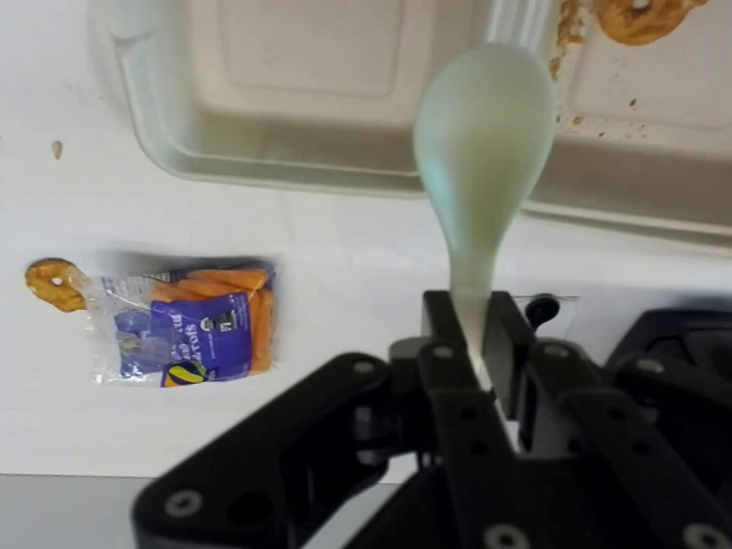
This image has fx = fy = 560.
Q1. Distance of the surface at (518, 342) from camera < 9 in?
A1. Yes.

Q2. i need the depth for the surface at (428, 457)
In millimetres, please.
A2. 107 mm.

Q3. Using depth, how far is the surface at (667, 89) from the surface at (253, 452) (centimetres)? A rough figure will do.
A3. 26 cm.

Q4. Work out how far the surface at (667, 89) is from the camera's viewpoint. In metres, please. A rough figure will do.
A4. 0.26 m.

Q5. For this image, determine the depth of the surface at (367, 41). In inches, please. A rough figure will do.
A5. 10 in.

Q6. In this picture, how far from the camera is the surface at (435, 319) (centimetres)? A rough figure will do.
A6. 15 cm.

